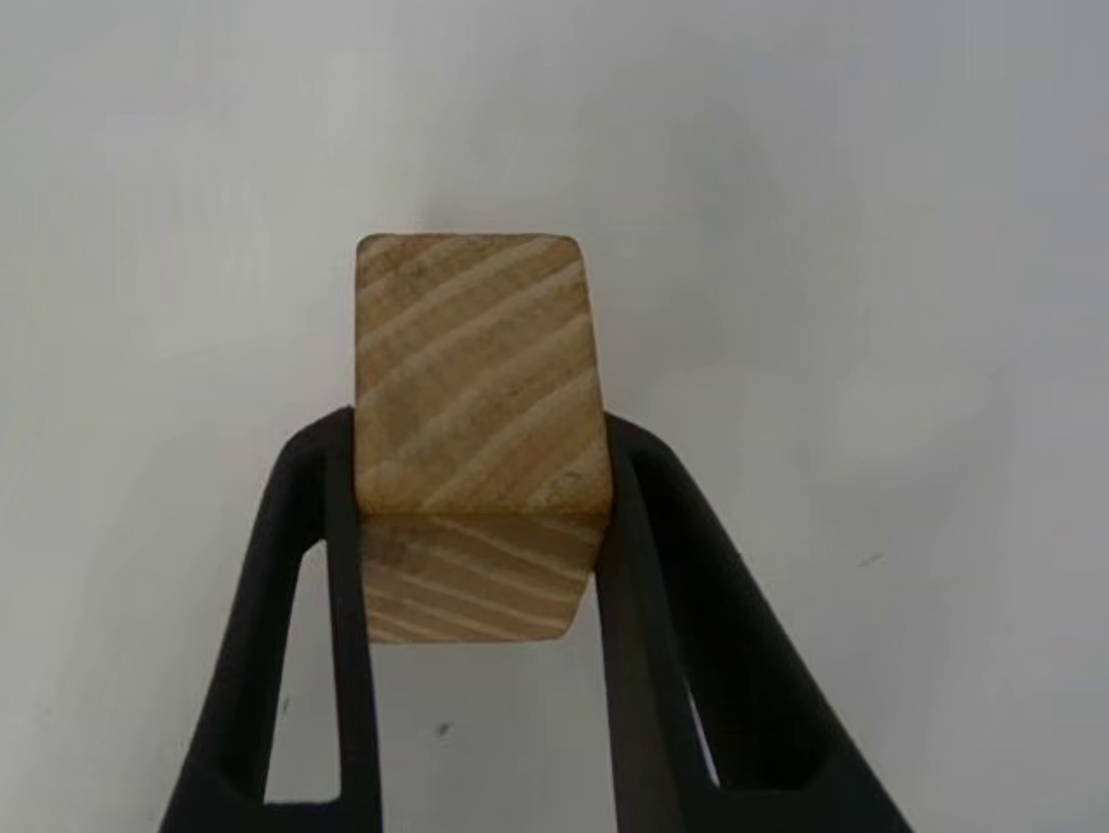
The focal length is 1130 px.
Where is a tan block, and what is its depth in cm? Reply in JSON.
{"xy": [480, 425], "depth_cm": 11.7}
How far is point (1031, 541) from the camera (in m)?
0.166
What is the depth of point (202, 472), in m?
0.171
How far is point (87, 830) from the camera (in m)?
0.187
